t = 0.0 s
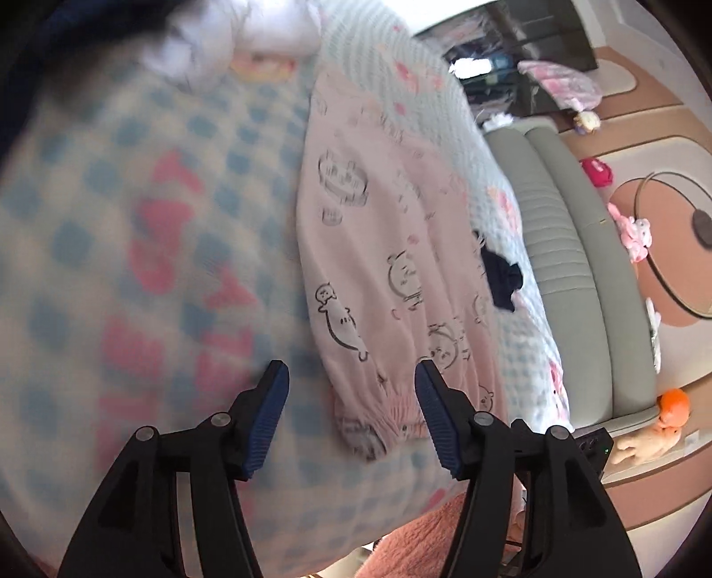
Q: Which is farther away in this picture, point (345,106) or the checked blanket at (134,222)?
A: point (345,106)
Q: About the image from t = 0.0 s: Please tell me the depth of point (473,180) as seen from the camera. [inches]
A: around 25.8 inches
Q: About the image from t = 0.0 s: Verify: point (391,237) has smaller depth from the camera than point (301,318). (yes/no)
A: no
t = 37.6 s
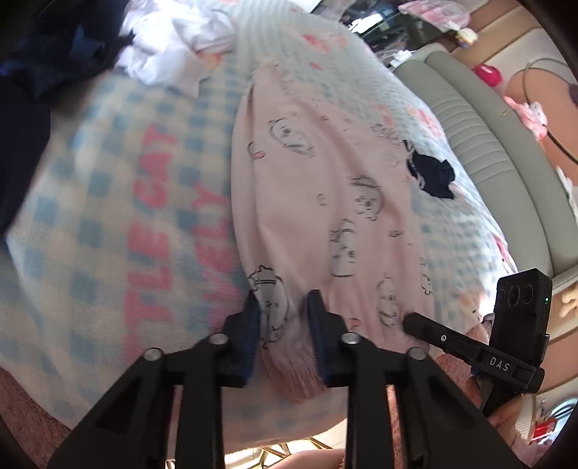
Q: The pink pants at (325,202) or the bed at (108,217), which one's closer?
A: the bed
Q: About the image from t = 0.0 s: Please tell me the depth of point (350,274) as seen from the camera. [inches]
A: around 6.0 inches
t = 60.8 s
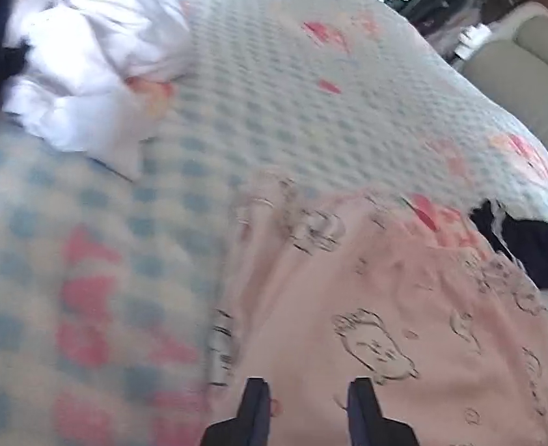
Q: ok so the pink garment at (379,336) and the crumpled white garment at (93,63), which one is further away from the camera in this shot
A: the crumpled white garment
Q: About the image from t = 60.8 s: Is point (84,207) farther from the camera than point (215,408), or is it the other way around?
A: point (84,207)
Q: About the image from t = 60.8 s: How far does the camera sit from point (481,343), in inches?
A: around 8.9 inches
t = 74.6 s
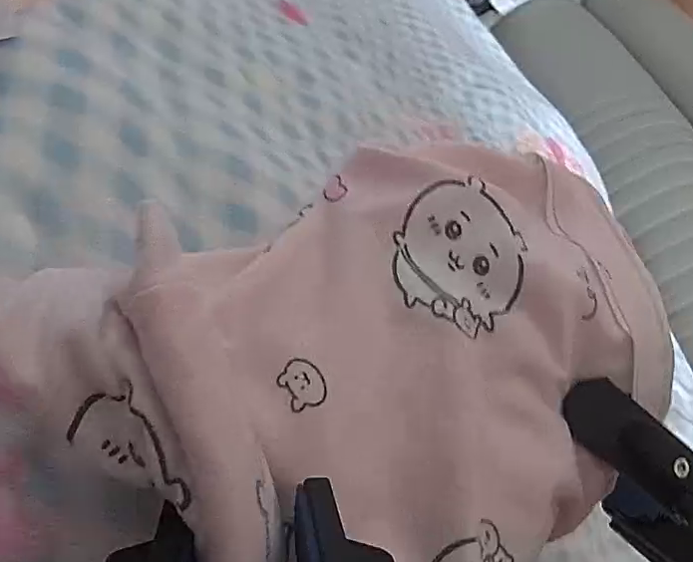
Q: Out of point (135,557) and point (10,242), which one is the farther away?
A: point (10,242)
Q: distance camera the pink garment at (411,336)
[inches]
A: around 5.7 inches
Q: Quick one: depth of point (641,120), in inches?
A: around 43.9 inches
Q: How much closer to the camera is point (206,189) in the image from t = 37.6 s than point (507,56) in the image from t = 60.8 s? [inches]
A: 42.9 inches
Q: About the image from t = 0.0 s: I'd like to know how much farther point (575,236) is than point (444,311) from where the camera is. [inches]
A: around 23.4 inches
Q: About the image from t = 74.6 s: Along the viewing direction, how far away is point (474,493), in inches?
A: around 5.3 inches
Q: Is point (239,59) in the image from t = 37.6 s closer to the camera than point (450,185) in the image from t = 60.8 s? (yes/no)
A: yes
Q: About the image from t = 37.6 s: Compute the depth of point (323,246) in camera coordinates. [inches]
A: around 5.7 inches
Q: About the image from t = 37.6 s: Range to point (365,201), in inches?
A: around 7.4 inches
